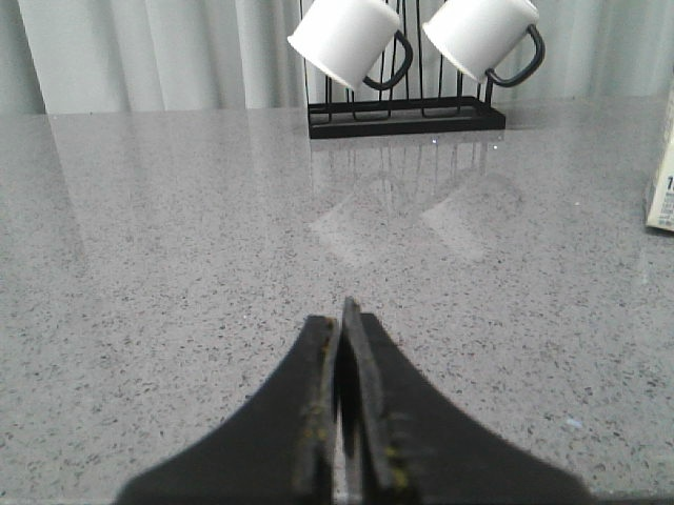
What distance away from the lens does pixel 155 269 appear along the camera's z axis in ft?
1.05

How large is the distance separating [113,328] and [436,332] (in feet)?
0.53

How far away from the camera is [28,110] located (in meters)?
0.76

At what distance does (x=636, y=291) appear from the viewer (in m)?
0.28

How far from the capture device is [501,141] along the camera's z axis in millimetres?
555

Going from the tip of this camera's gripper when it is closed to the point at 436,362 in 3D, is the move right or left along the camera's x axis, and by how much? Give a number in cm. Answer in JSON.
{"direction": "right", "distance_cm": 4.5}

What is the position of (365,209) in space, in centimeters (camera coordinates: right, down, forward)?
(2.2, -1.7, 39.7)

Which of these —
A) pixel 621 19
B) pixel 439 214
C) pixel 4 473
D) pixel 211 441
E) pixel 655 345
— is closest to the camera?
pixel 211 441

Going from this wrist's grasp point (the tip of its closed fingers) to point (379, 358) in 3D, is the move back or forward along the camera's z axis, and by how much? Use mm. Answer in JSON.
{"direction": "back", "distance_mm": 26}

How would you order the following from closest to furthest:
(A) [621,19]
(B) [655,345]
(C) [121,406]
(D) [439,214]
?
(C) [121,406], (B) [655,345], (D) [439,214], (A) [621,19]

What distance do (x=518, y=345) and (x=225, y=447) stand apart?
0.21m

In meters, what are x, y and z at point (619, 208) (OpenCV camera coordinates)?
(0.206, -0.017, 0.382)

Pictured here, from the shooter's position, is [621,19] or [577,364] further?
[621,19]

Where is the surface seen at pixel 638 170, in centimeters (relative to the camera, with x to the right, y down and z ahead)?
(26.2, -5.3, 45.7)

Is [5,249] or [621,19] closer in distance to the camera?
[5,249]

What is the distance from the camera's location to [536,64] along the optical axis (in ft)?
1.76

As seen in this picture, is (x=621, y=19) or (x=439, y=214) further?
(x=621, y=19)

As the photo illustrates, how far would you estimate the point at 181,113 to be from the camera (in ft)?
2.39

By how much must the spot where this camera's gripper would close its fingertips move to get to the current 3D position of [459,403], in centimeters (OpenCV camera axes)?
(5.0, 3.7, 9.5)

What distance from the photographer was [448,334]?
25.2 centimetres

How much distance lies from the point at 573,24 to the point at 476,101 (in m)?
0.19

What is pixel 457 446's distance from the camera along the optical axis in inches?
2.46

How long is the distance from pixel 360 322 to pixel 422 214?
11.23 inches

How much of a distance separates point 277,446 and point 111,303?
25.4 centimetres

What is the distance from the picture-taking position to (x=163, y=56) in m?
0.72

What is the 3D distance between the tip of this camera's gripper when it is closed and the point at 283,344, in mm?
138

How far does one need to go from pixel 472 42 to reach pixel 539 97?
0.28m
